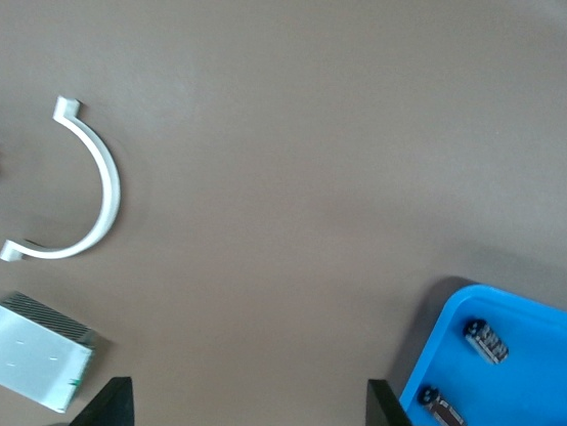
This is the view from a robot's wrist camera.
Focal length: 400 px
> Looking at the image, does the silver box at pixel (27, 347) sit to the right of the end effector?
no
> What's the approach-axis offset to the silver box from the fingertips?
288 mm
